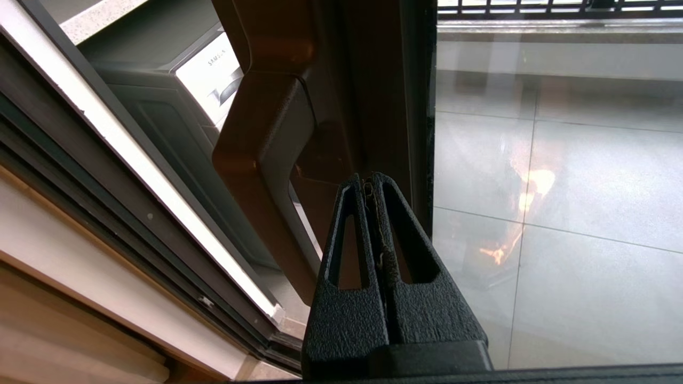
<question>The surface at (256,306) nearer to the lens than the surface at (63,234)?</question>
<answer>no</answer>
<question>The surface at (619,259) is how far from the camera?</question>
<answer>41.8 inches</answer>
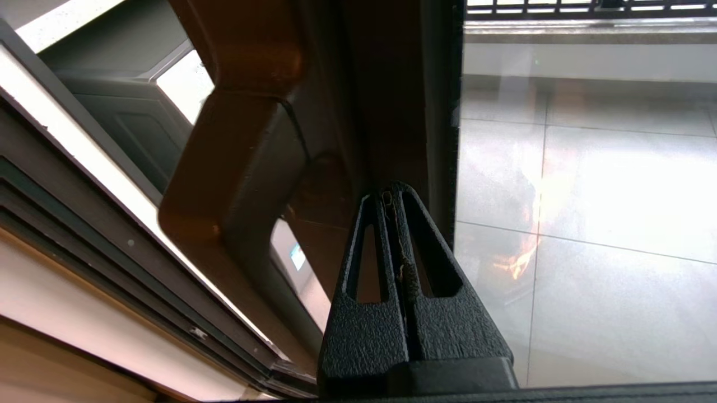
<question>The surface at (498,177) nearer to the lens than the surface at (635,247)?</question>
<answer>no</answer>
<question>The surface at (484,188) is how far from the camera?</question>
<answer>54.2 inches</answer>
